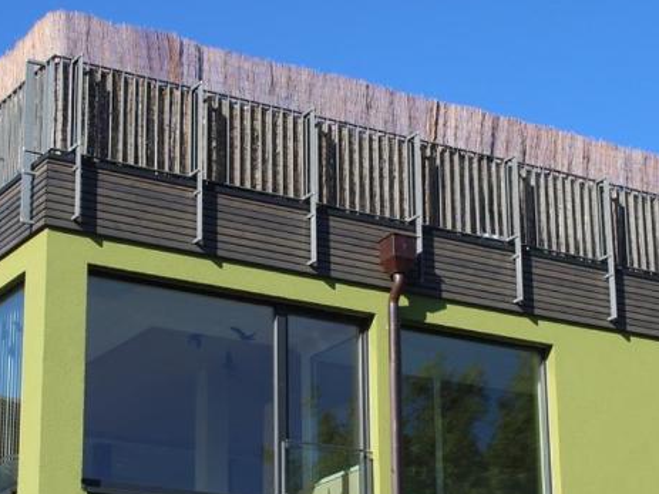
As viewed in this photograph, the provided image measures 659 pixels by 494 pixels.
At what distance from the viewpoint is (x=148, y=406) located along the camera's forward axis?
14.6 meters

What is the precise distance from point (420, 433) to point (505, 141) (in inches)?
141

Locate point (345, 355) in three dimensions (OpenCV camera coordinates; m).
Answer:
(0.14, 0.98, 15.76)

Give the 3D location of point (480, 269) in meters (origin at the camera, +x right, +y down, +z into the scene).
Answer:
(1.45, 0.22, 16.64)

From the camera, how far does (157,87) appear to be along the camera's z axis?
50.8 ft

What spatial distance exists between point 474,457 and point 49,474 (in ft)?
14.0

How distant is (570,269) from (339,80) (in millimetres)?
2968

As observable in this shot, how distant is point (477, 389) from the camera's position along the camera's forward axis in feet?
53.8

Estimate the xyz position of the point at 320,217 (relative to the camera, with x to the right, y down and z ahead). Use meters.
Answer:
(-0.08, -0.27, 15.92)

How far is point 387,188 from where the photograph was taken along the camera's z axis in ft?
54.2

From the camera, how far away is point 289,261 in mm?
15519

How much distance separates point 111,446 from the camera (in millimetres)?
14297

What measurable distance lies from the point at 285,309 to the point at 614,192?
4.30 metres

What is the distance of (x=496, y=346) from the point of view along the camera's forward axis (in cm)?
1665

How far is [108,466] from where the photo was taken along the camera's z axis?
46.7 ft

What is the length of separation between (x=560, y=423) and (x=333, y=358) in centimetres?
247

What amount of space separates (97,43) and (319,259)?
276 cm

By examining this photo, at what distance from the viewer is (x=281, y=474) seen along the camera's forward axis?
1497 centimetres

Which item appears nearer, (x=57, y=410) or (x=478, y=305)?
(x=57, y=410)

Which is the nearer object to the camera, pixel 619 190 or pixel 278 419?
pixel 278 419
